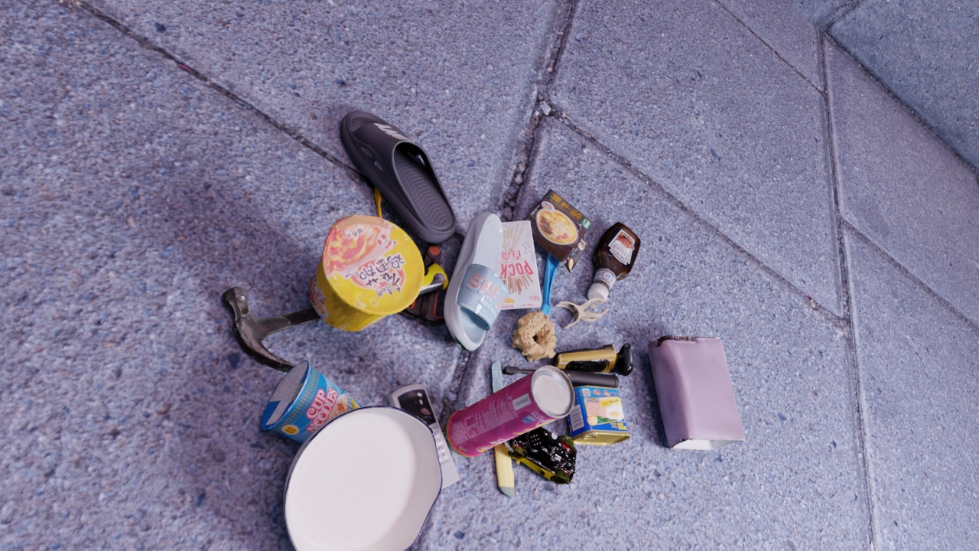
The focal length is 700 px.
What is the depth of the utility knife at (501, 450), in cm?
106.4
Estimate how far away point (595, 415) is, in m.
1.125
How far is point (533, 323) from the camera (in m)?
1.194
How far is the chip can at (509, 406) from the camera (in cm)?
95.7
